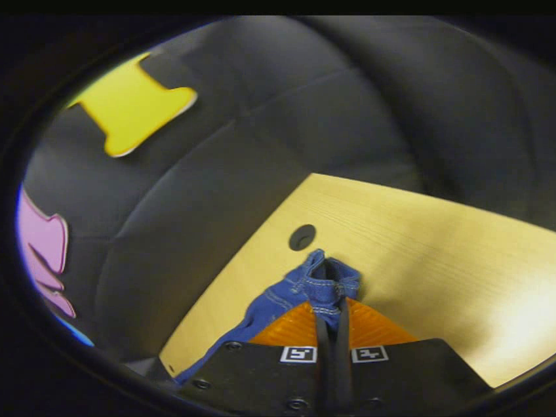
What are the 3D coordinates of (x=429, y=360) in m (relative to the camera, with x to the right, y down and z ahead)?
(0.047, 0.060, 0.039)

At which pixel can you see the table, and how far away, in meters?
(465, 261), 0.129 meters

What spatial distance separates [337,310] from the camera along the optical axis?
0.363 feet

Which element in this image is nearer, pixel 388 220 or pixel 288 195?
pixel 388 220

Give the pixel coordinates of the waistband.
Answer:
(318, 284)

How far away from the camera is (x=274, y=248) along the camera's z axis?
33.3cm

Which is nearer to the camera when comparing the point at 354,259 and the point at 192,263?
the point at 354,259

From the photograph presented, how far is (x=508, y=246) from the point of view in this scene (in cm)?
10.0

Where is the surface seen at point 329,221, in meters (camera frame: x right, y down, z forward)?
(0.073, 0.022, 0.290)

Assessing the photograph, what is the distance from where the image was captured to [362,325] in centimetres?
8.7

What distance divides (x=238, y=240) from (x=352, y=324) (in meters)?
0.313

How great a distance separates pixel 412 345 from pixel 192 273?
36.8 centimetres

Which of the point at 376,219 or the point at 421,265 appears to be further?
the point at 376,219

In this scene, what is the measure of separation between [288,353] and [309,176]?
0.370 metres

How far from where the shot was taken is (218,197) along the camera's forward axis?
319 millimetres

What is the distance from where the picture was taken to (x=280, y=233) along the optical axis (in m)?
0.349

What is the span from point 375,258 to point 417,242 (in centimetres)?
5.1

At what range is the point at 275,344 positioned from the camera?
0.252 feet

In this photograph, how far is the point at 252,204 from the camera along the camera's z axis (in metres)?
0.364
